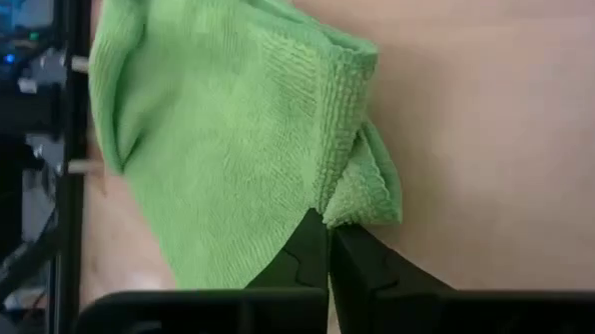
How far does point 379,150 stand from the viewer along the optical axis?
0.102m

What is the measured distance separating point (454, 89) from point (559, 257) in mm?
48

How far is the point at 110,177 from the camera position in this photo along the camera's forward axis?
0.293 metres

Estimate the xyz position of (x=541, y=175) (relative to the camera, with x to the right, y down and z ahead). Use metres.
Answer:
(0.058, 0.002, 0.075)

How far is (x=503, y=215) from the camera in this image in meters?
0.081

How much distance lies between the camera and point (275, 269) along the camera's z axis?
6.6 cm

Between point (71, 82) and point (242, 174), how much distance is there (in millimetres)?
291

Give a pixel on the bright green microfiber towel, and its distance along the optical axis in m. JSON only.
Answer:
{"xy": [223, 134], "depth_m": 0.159}

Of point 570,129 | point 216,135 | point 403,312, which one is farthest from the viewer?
point 216,135

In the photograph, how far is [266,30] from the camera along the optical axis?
129 mm

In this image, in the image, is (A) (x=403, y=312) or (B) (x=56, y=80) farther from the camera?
(B) (x=56, y=80)

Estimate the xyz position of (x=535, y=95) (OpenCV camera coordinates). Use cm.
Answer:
(5.7, -1.7, 7.6)

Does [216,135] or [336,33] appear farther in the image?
[216,135]

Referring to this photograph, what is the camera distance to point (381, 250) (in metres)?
0.075

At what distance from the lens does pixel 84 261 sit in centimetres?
36.3

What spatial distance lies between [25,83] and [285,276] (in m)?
0.400

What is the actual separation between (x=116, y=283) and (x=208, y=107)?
21.5cm

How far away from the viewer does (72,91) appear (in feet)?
1.098
